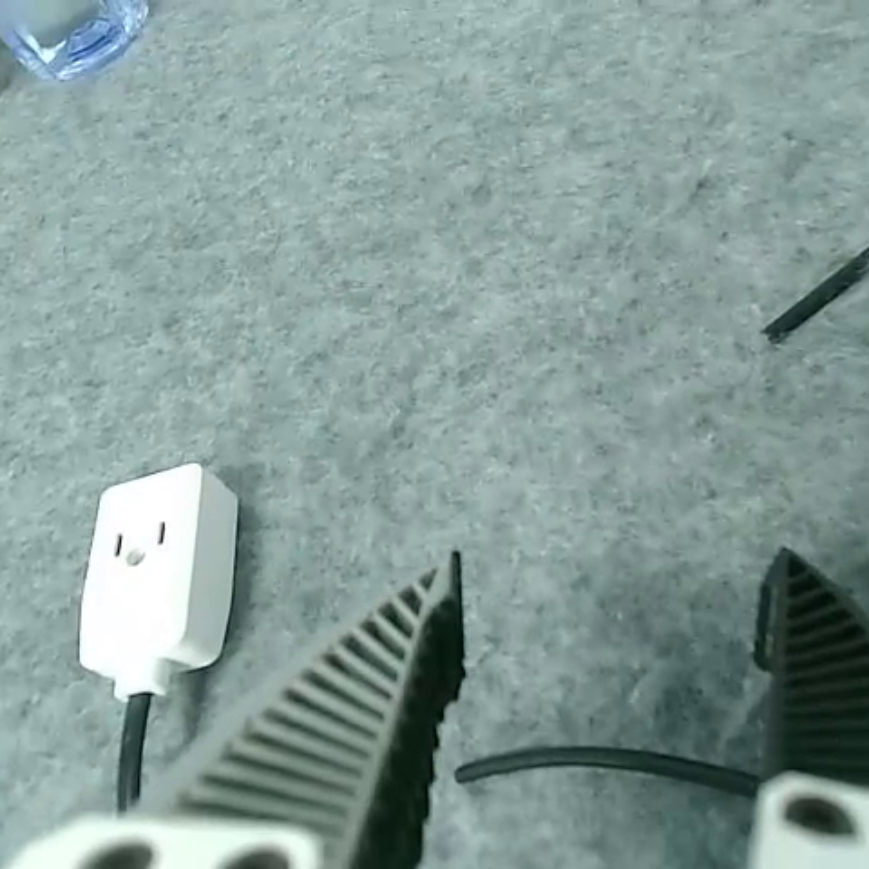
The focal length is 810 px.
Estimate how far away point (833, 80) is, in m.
0.214
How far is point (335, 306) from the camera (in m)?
0.222
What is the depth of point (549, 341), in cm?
20.0
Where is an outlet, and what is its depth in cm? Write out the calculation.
Pixel: (160, 574)
Edge pixels: (146, 688), (171, 470)
Span in pixels = √((171 - 146)² + (688 - 470)²) = 219 px
Physical span ≈ 4.7 cm
Distance from the camera = focal length × physical span / span in pixels = 810 × 4.7 / 219 = 17.4 cm
